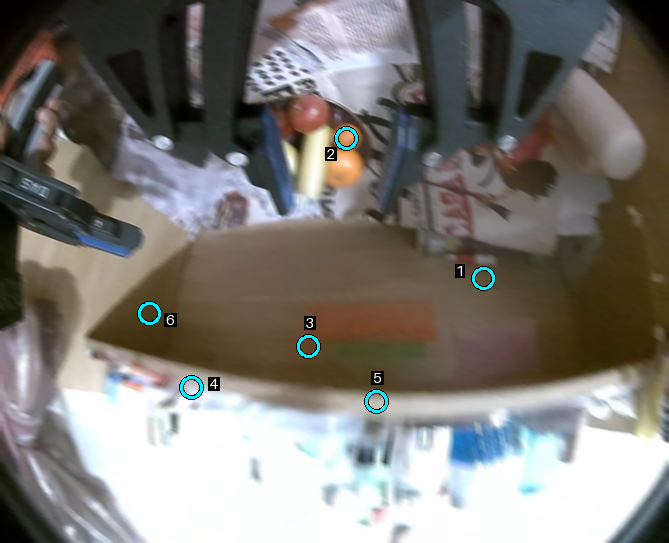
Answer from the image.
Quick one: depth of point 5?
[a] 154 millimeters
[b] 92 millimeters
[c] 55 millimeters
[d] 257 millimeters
[a]
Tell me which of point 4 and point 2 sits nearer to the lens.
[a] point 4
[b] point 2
[a]
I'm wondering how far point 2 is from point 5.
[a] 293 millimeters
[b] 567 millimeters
[a]
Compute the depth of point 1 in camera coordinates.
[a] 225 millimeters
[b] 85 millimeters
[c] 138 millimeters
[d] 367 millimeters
[d]
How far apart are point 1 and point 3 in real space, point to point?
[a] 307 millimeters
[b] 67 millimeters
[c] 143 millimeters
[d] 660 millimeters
[a]
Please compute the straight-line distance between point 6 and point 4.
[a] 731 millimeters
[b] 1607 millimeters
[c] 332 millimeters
[c]
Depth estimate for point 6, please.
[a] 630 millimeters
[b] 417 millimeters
[b]
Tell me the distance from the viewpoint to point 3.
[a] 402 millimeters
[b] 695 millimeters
[a]
